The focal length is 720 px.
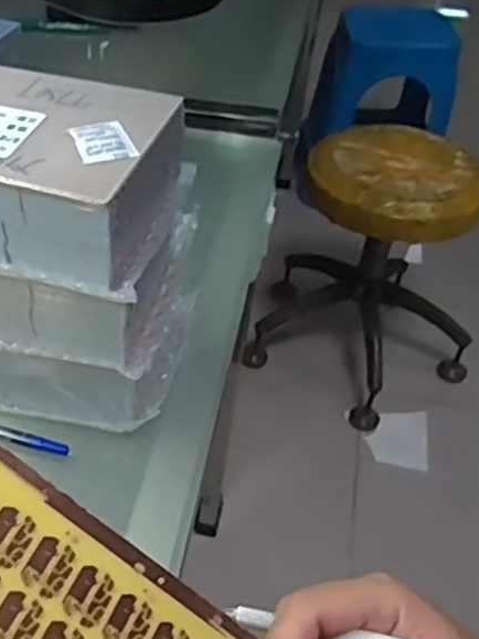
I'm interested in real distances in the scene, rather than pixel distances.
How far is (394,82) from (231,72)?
0.730 meters

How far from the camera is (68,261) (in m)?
0.362

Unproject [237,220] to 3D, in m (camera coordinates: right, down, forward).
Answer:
(-0.004, -0.086, 0.646)

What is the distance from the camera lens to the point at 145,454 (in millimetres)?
456

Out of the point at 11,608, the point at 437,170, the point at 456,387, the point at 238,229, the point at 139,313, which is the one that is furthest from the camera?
the point at 456,387

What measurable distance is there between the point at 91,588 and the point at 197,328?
308 mm

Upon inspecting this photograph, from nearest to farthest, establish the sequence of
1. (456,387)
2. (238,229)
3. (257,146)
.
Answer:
(238,229)
(257,146)
(456,387)

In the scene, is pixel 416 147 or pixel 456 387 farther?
pixel 456 387

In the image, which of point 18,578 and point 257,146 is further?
point 257,146

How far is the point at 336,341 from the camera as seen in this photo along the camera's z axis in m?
1.523

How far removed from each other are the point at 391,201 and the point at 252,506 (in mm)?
591

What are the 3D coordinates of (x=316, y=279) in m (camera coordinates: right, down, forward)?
(0.157, -0.081, 1.600)

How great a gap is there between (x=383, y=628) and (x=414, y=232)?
3.305 ft

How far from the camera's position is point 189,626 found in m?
0.245

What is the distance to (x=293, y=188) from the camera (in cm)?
190.9

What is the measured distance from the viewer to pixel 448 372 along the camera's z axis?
152.4cm

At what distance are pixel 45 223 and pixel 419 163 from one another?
1.007 meters

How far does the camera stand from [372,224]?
1.240 m

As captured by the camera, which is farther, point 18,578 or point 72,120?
point 72,120

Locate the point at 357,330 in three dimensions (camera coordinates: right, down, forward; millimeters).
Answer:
(233, 27, 1529)

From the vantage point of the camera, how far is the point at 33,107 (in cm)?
40.0

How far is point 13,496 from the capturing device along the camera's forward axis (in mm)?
227

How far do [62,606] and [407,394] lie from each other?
1442 mm
